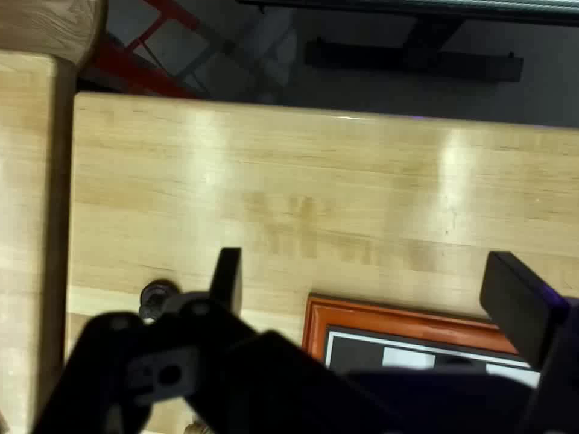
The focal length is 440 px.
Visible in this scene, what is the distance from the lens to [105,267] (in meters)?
0.407

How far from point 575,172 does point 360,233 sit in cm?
17.2

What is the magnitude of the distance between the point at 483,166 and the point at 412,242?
0.083m

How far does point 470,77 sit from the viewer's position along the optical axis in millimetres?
1166

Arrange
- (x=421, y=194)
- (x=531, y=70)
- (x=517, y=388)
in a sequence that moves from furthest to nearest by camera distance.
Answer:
(x=531, y=70)
(x=421, y=194)
(x=517, y=388)

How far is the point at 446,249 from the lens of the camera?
0.368m

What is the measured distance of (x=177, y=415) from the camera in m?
0.412

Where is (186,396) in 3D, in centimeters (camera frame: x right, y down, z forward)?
(-2.7, 4.7, 11.5)

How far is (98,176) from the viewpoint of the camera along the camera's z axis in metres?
0.399

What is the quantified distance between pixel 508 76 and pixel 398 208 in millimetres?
976

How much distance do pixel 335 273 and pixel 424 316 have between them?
80 mm

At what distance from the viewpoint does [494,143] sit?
1.164 ft

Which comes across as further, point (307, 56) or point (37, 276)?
point (307, 56)

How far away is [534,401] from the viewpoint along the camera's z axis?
76 millimetres

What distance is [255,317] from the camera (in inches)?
15.49

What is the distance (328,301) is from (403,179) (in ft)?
0.394

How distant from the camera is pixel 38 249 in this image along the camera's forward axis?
412mm

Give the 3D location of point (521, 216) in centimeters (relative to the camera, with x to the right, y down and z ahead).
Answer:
(18.6, -0.1, 35.8)

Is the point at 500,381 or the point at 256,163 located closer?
the point at 500,381

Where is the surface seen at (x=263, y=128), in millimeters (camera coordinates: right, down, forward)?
(-22, -75, 376)

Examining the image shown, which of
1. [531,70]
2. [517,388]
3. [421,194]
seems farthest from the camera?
[531,70]

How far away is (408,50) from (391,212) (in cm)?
93.4

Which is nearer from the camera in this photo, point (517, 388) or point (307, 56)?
point (517, 388)
